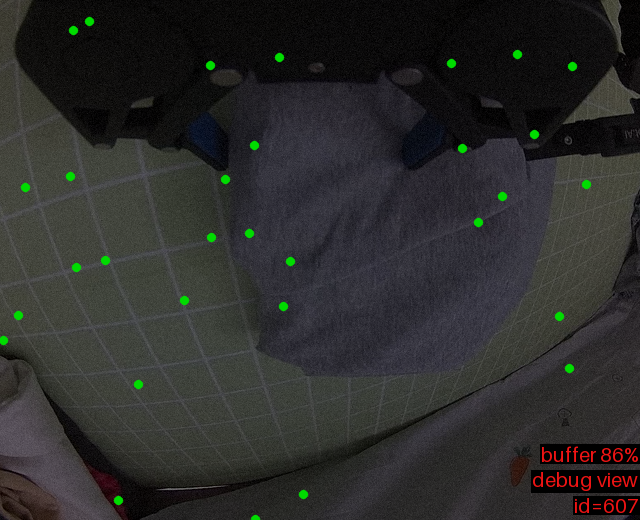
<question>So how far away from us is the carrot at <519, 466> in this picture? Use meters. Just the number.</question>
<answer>0.287</answer>
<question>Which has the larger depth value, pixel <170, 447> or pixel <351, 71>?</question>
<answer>pixel <170, 447></answer>
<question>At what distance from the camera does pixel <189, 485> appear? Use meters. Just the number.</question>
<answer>0.328</answer>
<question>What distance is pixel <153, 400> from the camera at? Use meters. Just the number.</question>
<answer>0.226</answer>
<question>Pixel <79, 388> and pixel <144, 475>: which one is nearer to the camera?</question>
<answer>pixel <79, 388></answer>
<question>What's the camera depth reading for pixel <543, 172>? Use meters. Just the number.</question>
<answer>0.155</answer>
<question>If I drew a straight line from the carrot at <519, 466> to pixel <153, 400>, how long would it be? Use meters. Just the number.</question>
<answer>0.459</answer>
